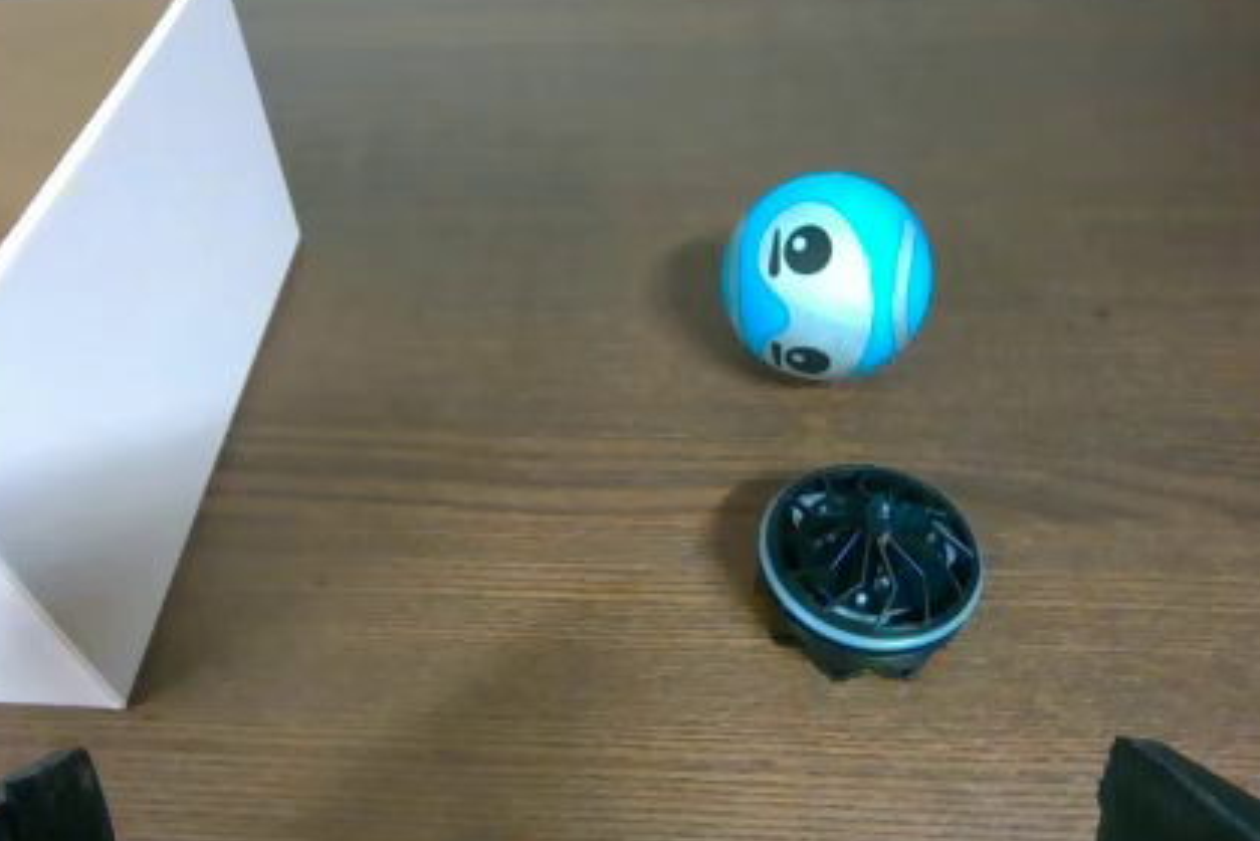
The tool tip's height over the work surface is 12 cm.
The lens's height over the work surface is 22 cm.
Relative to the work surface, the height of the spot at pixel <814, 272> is 5 cm.
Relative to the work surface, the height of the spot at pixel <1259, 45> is 0 cm.
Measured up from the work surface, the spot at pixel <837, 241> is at 6 cm.
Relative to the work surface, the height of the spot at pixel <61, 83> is 6 cm.
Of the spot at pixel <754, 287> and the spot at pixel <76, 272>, the spot at pixel <76, 272> is higher.
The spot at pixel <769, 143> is 0 cm above the work surface.
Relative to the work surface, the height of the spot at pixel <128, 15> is 9 cm.
